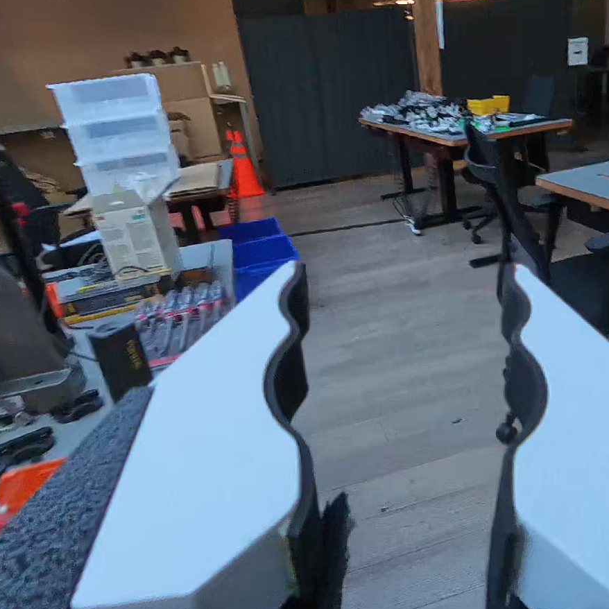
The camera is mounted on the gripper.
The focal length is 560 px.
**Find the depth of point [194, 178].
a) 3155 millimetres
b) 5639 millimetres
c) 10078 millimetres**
a)

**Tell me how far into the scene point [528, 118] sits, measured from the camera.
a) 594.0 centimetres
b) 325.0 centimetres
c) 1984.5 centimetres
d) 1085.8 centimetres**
b)

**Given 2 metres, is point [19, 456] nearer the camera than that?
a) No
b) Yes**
b)

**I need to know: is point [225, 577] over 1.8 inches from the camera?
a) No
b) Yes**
b)

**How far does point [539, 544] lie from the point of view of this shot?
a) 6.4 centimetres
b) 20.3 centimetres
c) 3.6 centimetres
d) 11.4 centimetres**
a)

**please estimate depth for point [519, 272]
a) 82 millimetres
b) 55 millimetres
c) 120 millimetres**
c)

